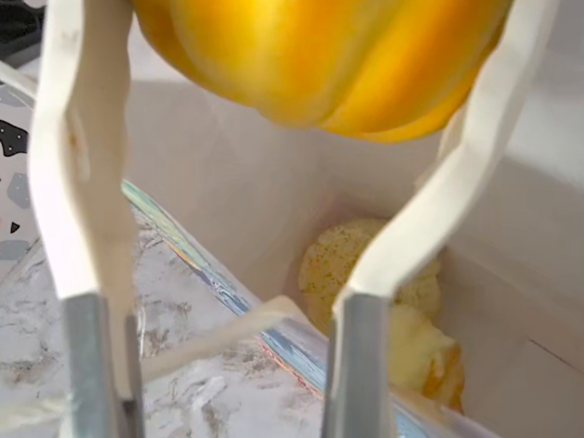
Which object has the greater depth, the spot at pixel (516, 85) or the spot at pixel (190, 309)? Answer: the spot at pixel (190, 309)
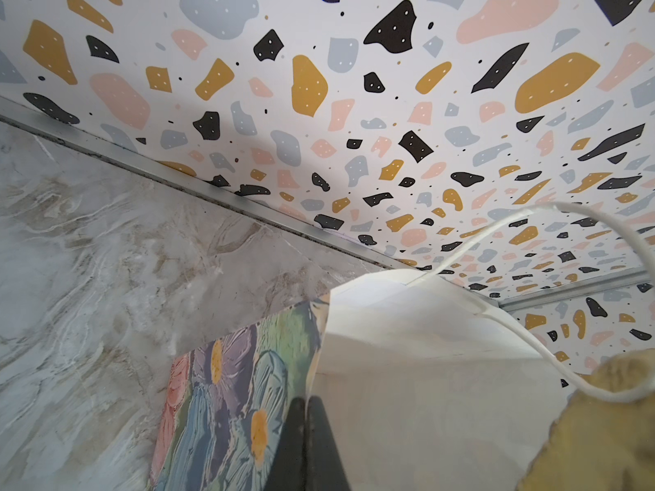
Which object has the greater depth, the spot at pixel (168, 283) or the spot at pixel (161, 60)? Answer: the spot at pixel (168, 283)
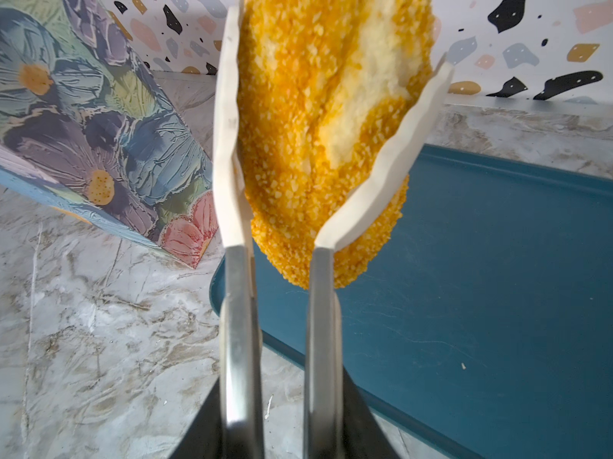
Which object has the greater depth, the spot at pixel (371, 328) or the spot at pixel (131, 83)? Answer: the spot at pixel (371, 328)
